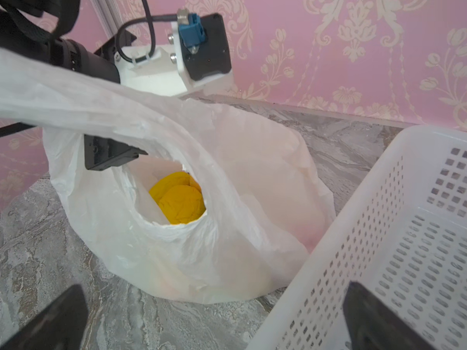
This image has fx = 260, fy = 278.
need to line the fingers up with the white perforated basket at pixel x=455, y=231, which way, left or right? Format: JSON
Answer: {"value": "right"}
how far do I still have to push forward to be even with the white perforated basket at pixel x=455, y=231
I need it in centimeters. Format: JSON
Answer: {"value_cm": 17.8}
